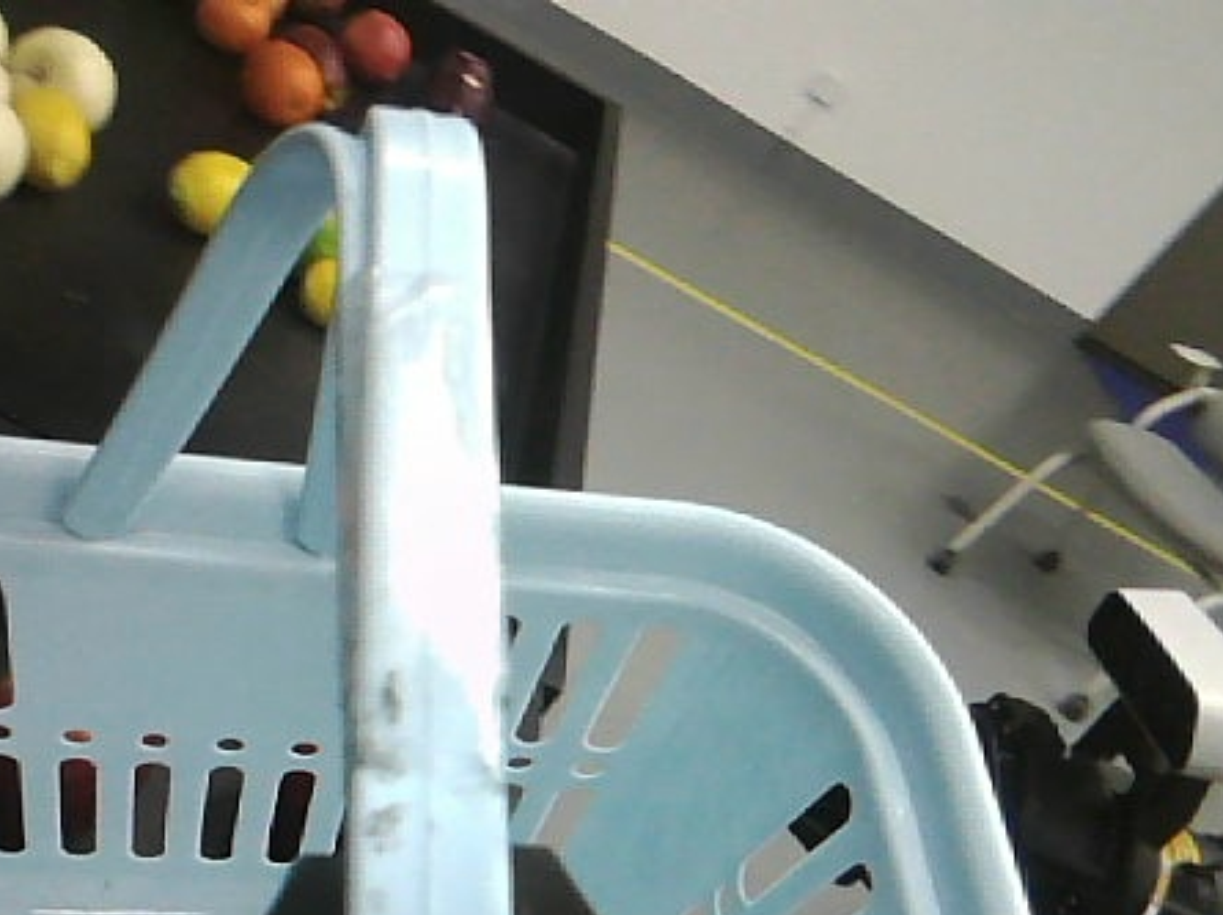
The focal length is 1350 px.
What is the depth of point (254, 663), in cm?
28.2
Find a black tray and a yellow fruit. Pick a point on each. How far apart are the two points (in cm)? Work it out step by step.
Black tray: pixel (26, 317), depth ≈ 86.6 cm
Yellow fruit: pixel (56, 125), depth ≈ 95.6 cm
Gap in the image plane ≈ 15.5 cm
Depth gap = 95.6 - 86.6 = 9.0 cm
Total distance = sqrt(gap in the image plane^2 + depth gap^2) = sqrt(15.5^2 + 9.0^2) = 17.9 cm
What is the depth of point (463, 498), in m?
0.115
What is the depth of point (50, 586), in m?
0.258
